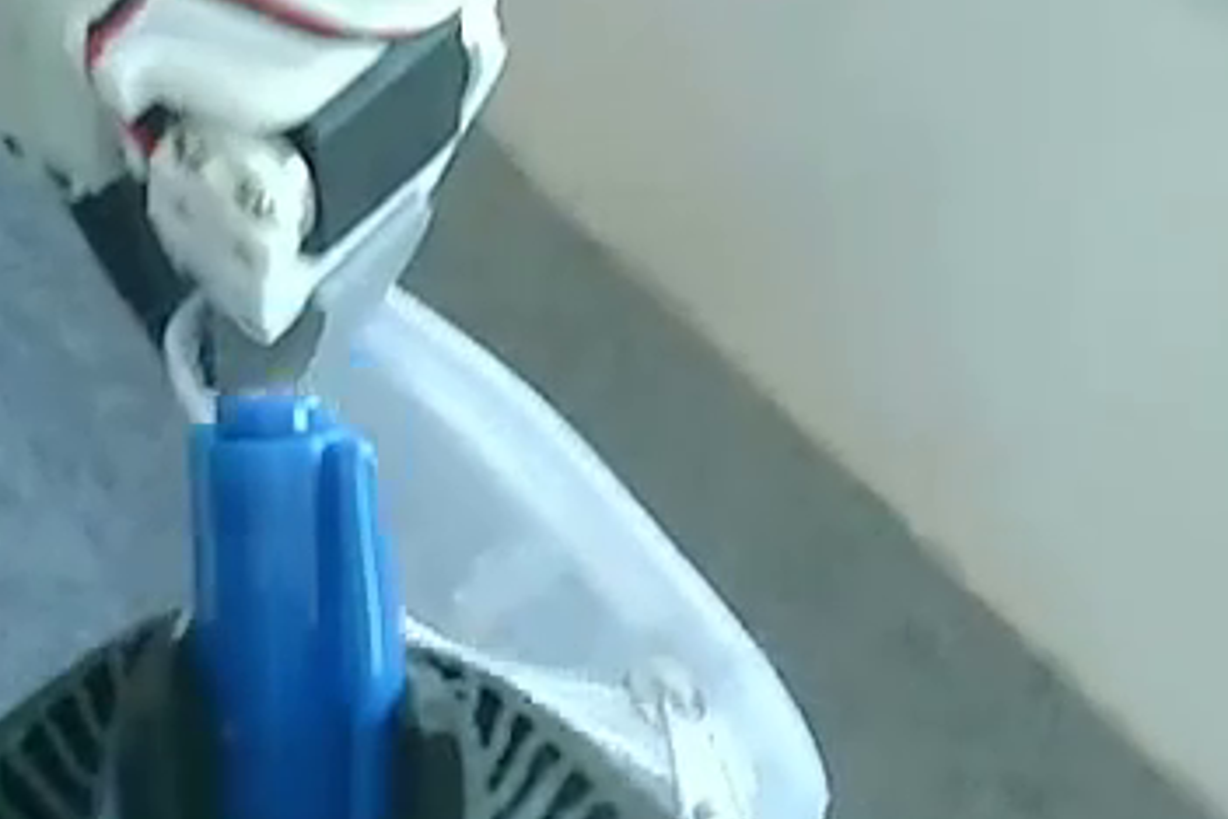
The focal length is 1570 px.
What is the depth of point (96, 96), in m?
0.20
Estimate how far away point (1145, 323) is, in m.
0.51
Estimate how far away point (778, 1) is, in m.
0.60
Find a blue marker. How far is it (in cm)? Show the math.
Pixel: (299, 628)
Edge pixels: (218, 801), (386, 801)
Span in pixels = 386 − 218 = 168 px
Actual span ≈ 1.3 cm
Distance from the camera = focal length × actual span ÷ span in pixels = 1570 × 1.3 ÷ 168 = 12.1 cm
